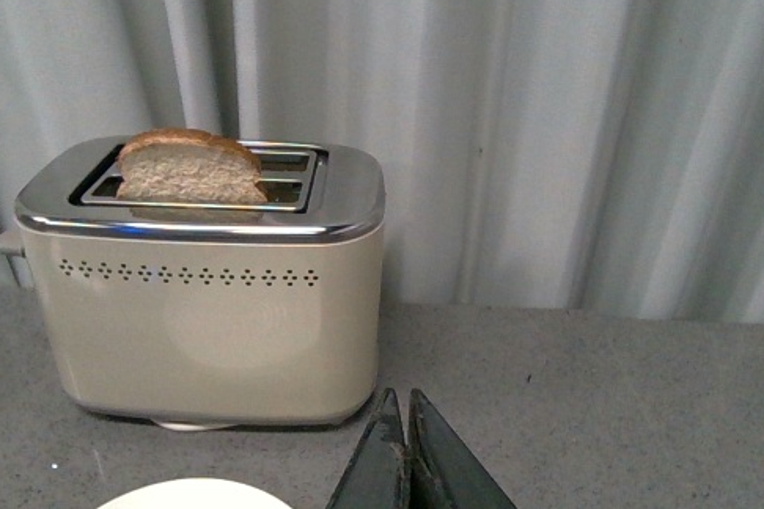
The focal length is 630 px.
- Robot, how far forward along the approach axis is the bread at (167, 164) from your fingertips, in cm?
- Roughly 30.8 centimeters.
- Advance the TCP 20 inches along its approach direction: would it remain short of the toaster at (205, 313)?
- no
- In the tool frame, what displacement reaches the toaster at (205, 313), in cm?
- In the gripper frame, the offset from the fingertips to the toaster at (205, 313) is 9.5 centimeters left, 16.8 centimeters down and 27.0 centimeters forward.
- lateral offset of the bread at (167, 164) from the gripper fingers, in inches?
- 4.6 inches left to line up with the bread at (167, 164).
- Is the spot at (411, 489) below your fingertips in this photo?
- Yes.
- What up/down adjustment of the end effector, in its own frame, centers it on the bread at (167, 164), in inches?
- The up/down move of the end effector in its own frame that lines it up with the bread at (167, 164) is 3.0 inches down.
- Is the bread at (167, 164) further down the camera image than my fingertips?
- No.
